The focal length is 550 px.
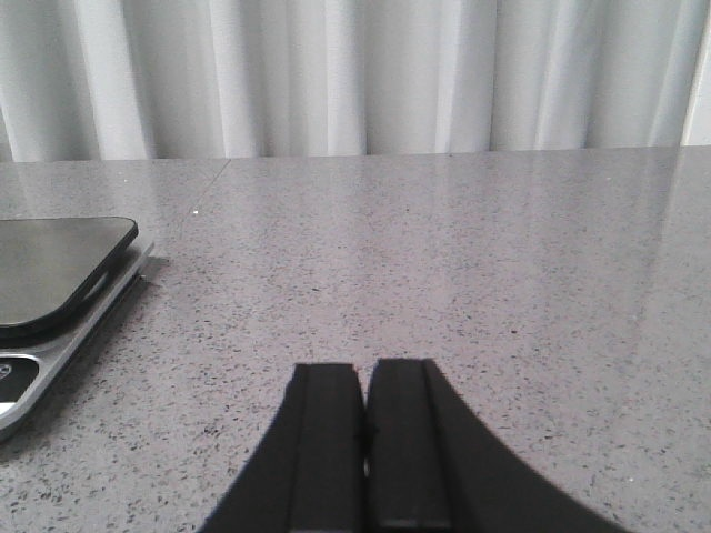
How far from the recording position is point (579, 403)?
0.253m

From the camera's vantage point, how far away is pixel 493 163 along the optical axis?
64.0 centimetres

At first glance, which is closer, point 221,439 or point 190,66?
point 221,439

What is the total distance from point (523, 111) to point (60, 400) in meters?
0.622

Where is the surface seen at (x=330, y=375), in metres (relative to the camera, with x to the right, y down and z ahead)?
(-0.004, 0.022, 0.099)

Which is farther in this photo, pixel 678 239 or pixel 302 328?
pixel 678 239

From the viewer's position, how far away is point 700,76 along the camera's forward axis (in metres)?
0.653

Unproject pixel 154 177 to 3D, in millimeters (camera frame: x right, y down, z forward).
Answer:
(-221, -86, 617)

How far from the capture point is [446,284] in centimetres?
36.3

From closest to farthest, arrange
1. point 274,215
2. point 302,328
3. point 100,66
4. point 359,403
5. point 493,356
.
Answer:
point 359,403 < point 493,356 < point 302,328 < point 274,215 < point 100,66

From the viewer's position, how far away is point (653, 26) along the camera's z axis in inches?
25.57

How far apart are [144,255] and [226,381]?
0.138 m

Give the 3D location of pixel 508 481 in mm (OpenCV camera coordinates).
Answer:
(19, 28, 69)

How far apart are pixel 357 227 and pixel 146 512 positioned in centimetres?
29.5

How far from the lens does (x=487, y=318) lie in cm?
32.3

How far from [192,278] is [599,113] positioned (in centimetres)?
57.2

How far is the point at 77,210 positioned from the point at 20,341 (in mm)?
280

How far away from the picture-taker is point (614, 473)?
0.215 meters

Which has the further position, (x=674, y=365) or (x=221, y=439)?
(x=674, y=365)

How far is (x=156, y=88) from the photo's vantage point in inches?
26.37

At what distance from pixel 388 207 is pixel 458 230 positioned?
0.267ft

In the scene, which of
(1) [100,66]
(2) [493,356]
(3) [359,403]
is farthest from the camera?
(1) [100,66]

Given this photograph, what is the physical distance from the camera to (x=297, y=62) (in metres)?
0.674
